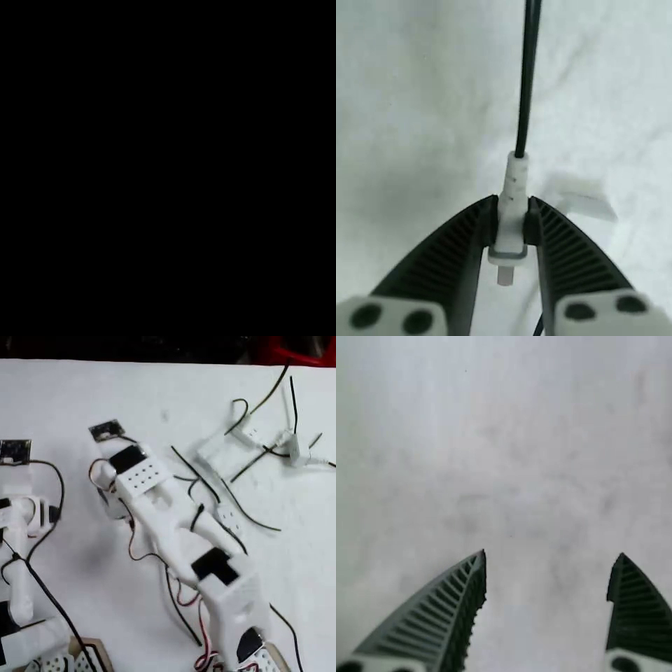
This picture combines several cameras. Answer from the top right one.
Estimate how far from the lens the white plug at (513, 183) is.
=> 122 millimetres
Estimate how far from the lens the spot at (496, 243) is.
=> 130 millimetres
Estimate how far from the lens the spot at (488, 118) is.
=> 163 millimetres
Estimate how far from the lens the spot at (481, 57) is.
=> 152 millimetres
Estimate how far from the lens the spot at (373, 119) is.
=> 170 millimetres
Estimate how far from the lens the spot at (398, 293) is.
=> 83 millimetres
